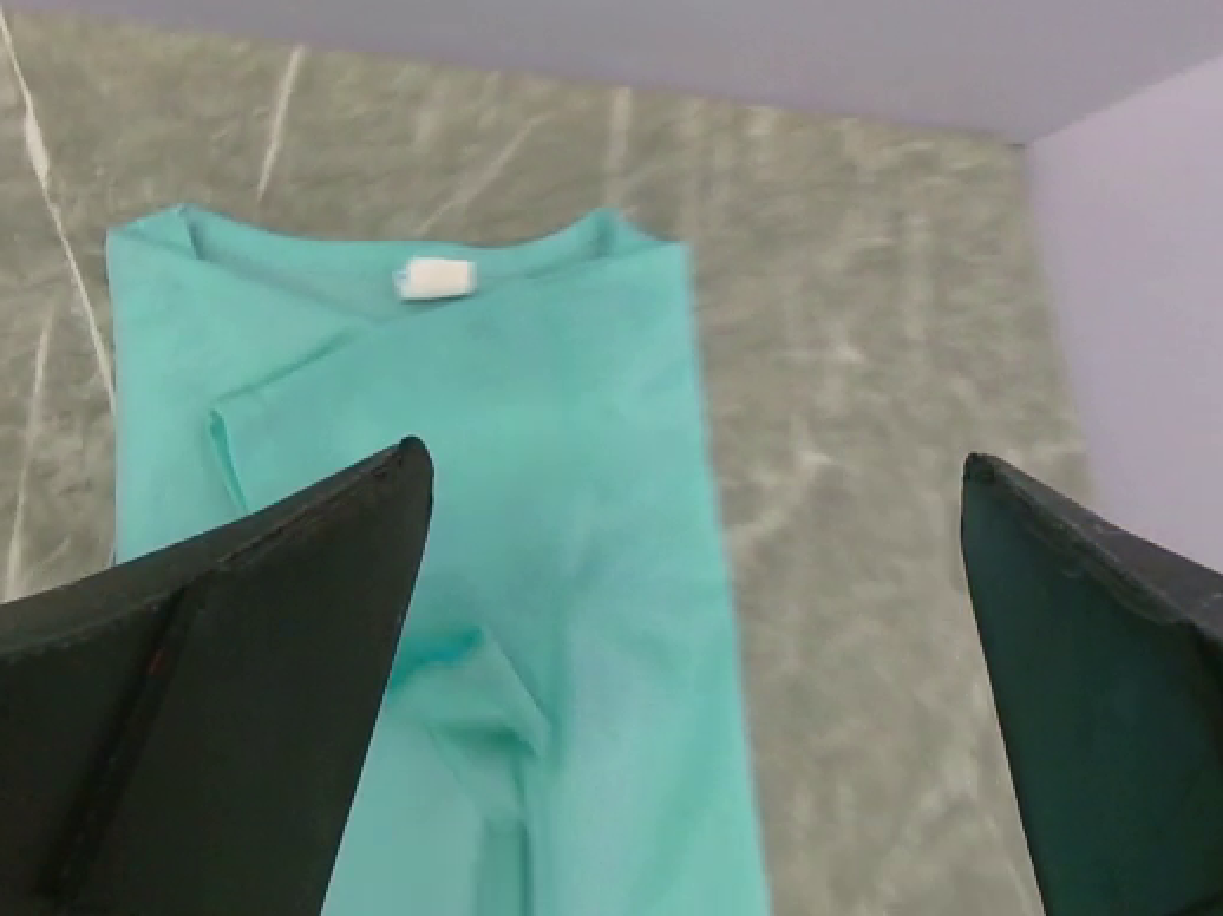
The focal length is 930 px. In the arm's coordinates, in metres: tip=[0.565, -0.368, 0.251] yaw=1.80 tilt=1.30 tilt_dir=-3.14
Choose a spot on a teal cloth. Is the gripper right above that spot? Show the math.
Teal cloth: at (556, 777)
Spot straight below the gripper: (300, 576)
Error right in the picture ≈ 0.104 m
Error up in the picture ≈ -0.067 m
Picture right, in the arm's axes = (cos(yaw), sin(yaw)) = (cos(1.80), sin(1.80)) = (-0.227, 0.974)
Picture up, in the arm's axes = (-sin(yaw), cos(yaw)) = (-0.974, -0.227)
Move = error right × picture right + error up × picture up = 0.104 × (-0.227, 0.974) + (-0.067) × (-0.974, -0.227) = (0.042, 0.117) m
Goal = tip + move = (0.565, -0.368) + (0.042, 0.117) = (0.607, -0.251) m
Distance to move = √(0.042² + 0.117²) = 0.124 m
Lined up (within 0.02 m)? 0.124 ≥ 0.02, so no
